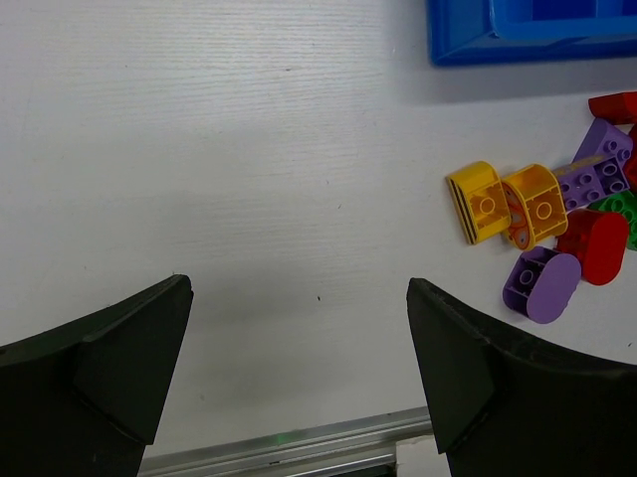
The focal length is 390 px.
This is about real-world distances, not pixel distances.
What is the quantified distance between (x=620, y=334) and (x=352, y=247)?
29.8 cm

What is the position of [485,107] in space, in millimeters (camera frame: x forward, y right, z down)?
(313, 141, -109)

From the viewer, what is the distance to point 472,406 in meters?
0.09

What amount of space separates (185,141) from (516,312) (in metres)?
0.32

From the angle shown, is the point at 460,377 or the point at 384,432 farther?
the point at 384,432

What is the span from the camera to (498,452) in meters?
0.08

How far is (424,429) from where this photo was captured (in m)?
0.37

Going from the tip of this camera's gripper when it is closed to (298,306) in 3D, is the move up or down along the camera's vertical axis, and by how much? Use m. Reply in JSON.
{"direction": "down", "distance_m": 0.035}

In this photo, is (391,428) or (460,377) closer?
(460,377)

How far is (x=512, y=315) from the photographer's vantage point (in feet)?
1.17

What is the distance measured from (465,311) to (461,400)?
0.02 meters

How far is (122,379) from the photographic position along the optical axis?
9.9cm

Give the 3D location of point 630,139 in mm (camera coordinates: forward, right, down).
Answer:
(326, 269, -87)

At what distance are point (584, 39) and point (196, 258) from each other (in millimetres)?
303

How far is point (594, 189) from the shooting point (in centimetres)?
30.7

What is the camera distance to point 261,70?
276 millimetres

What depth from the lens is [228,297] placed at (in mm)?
304

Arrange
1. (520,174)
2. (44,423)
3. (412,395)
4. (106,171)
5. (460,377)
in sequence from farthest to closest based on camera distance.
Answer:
(412,395) → (520,174) → (106,171) → (460,377) → (44,423)

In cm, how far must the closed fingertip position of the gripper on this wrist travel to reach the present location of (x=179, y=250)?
16.8

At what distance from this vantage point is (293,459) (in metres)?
0.35

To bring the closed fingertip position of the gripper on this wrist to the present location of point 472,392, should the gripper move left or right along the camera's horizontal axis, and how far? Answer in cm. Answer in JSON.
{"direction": "right", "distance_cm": 4.2}

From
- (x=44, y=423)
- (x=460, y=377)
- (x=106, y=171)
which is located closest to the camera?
(x=44, y=423)

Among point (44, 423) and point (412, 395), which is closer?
point (44, 423)

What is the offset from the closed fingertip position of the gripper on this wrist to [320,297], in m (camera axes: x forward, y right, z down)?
(0.169, 0.013, 0.028)

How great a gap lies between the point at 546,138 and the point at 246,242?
267mm

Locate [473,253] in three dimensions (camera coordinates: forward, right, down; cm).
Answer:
(33.7, 14.0, 1.0)

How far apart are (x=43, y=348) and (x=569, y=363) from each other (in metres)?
0.10
